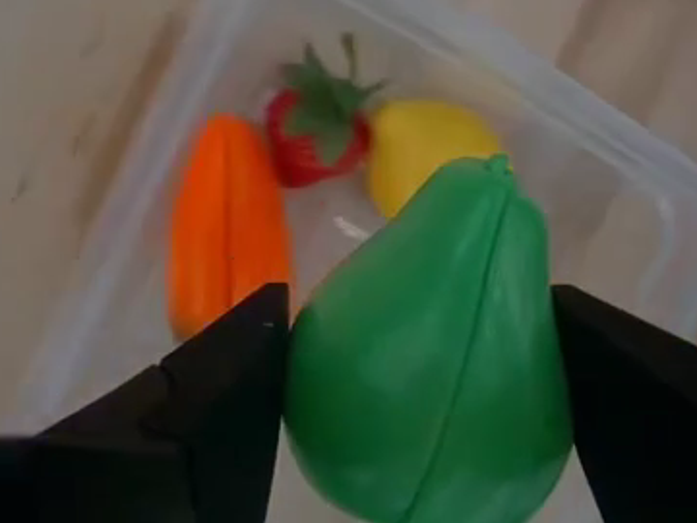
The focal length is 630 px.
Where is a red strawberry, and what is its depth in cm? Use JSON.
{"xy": [316, 126], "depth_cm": 18.1}
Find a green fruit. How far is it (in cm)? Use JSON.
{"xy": [424, 396], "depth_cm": 8.7}
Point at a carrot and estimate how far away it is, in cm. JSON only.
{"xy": [231, 254], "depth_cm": 17.7}
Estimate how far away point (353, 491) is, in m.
0.091
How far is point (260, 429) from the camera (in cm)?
8.4
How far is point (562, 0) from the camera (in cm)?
23.3
